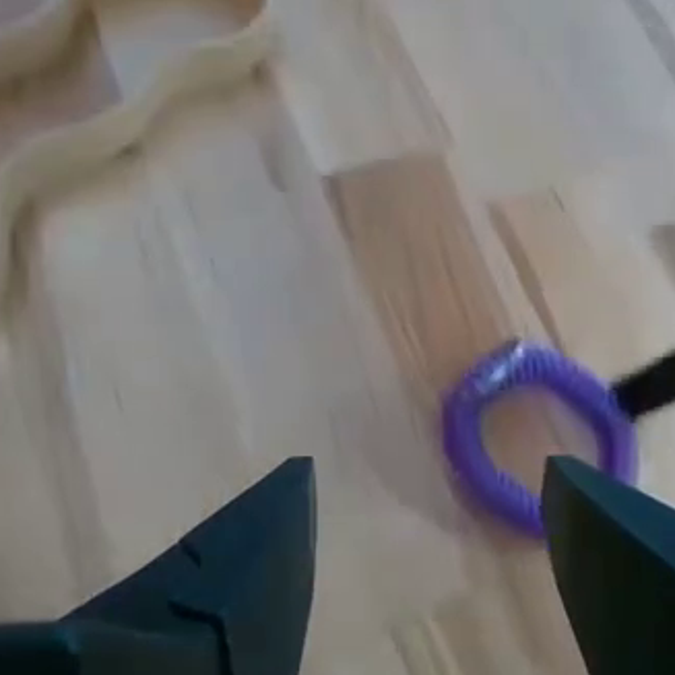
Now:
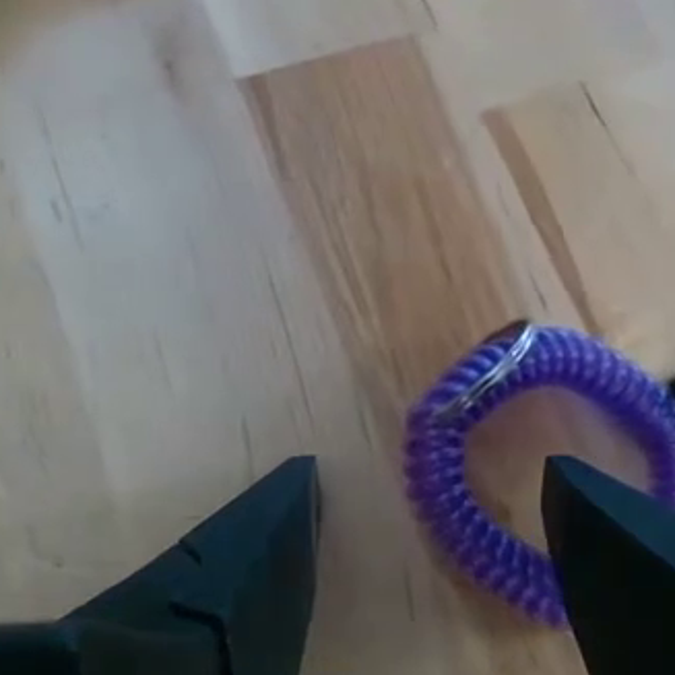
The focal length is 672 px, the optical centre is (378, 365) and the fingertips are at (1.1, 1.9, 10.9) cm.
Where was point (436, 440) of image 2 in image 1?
[462, 417]
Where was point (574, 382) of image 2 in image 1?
[550, 384]
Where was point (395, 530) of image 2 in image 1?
[431, 480]
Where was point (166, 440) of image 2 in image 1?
[279, 419]
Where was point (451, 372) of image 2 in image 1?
[470, 372]
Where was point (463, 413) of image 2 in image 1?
[478, 399]
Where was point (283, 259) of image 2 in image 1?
[352, 299]
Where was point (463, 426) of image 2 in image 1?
[478, 408]
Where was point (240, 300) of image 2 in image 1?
[325, 327]
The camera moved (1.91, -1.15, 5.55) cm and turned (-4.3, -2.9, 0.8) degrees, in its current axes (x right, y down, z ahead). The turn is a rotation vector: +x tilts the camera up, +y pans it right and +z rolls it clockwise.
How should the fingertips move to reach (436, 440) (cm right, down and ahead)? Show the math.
Match in image 1: (462, 417)
Lens distortion: small
Corrected for the turn = (462, 417) rotated by (4.3, 2.9, -0.8) degrees = (497, 365)
Disparity in y = 365 - 440 = -75 px
Pixels from centre = 365 - 365 = 0 px
Depth = (focal length * move down - pixels from centre * move ahead) / disparity = (672 * (-1.15) - 0 * 5.55) / (-75) = (-772.8 - 0) / (-75) = -772.8 / (-75) = 10.3 cm
Right of the camera = (x - centre x) * depth / focal length = (436 - 378) * 10.3 / 672 = 0.9 cm
Down from the camera = (y - centre y) * depth / focal length = (440 - 365) * 10.3 / 672 = 1.1 cm
From the fingertips = (right, down, depth) - fingertips = (0.9, 1.1, 10.3) - (1.1, 1.9, 10.9) = (-0.2, -0.8, -0.6) cm
Would the fingertips close on that exact spot? yes
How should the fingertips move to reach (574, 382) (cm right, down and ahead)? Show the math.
Match in image 1: (550, 384)
Lens distortion: small
Corrected for the turn = (550, 384) rotated by (4.3, 2.9, -0.8) degrees = (587, 331)
Disparity in y = 331 - 382 = -51 px
Pixels from centre = 331 - 365 = -34 px
Depth = (focal length * move down - pixels from centre * move ahead) / disparity = (672 * (-1.15) - (-34) * 5.55) / (-51) = (-772.8 - (-188.7)) / (-51) = -584.1 / (-51) = 11.5 cm
Right of the camera = (x - centre x) * depth / focal length = (574 - 378) * 11.5 / 672 = 3.4 cm
Down from the camera = (y - centre y) * depth / focal length = (382 - 365) * 11.5 / 672 = 0.3 cm
From the fingertips = (right, down, depth) - fingertips = (3.4, 0.3, 11.5) - (1.1, 1.9, 10.9) = (2.3, -1.6, 0.6) cm
Would the fingertips close on that exact spot? maybe
